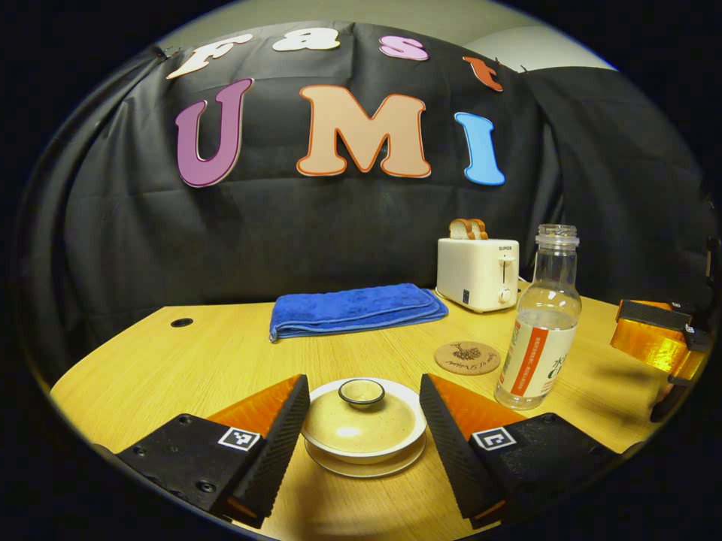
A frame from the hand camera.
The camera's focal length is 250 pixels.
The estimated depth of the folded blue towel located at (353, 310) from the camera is 446 mm.
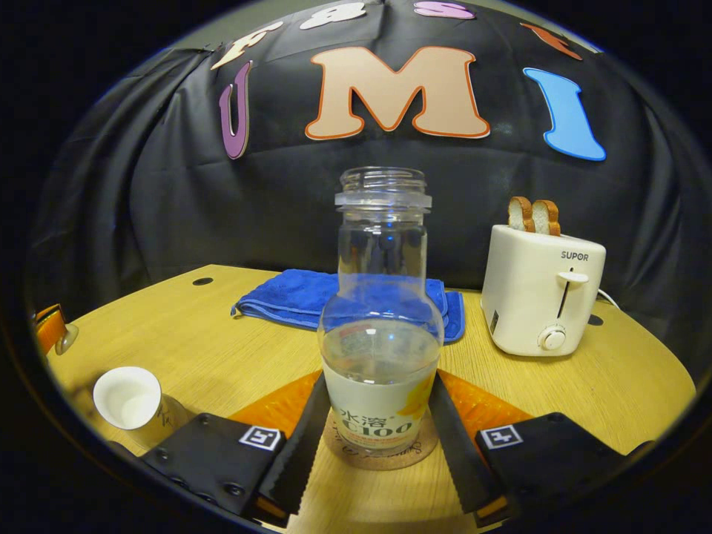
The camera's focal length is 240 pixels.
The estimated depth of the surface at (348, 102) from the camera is 374 mm.
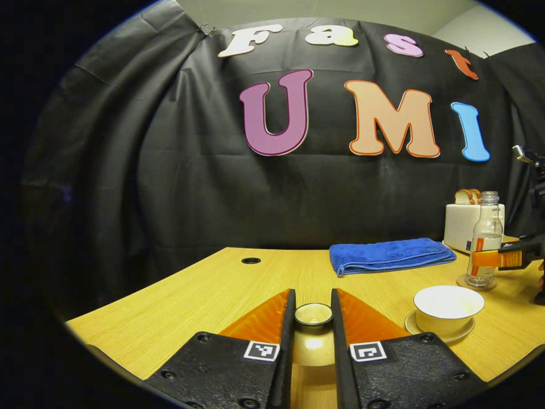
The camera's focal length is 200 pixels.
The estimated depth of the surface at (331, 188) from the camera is 588 mm.
